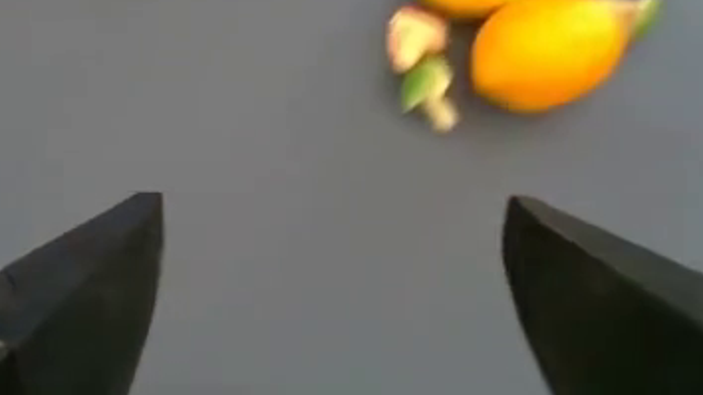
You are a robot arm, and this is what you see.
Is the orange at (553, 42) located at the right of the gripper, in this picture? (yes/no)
Yes.
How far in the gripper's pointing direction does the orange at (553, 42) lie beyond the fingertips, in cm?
Approximately 20.2 cm.
